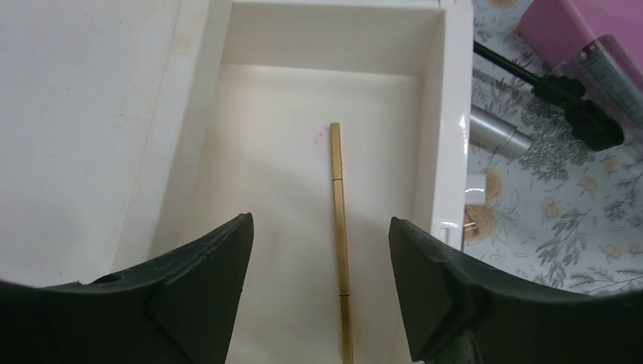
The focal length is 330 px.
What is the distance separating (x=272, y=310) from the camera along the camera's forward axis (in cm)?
21.1

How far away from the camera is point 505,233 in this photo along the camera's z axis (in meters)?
0.34

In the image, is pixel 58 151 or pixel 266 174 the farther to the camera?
pixel 266 174

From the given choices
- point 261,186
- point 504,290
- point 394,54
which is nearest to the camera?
point 504,290

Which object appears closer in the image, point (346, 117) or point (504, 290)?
point (504, 290)

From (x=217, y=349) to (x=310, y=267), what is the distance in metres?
0.11

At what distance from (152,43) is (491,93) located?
349mm

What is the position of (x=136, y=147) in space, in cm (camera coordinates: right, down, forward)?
(-9.2, -1.9, 15.9)

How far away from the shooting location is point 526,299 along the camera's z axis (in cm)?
5.3

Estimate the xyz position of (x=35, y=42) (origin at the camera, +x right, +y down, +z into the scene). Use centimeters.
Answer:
(-16.3, -8.1, 18.3)

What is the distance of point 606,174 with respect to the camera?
1.085 feet

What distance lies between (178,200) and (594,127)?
0.37 meters

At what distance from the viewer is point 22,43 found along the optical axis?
7.25 inches

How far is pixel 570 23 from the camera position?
294mm

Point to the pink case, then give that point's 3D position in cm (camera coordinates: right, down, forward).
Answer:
(564, 26), at (22.7, -14.9, 30.3)

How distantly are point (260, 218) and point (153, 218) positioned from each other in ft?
0.29

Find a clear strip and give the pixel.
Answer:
[616,75]

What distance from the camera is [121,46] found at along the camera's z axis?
17.3cm

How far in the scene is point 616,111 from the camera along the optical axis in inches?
12.58
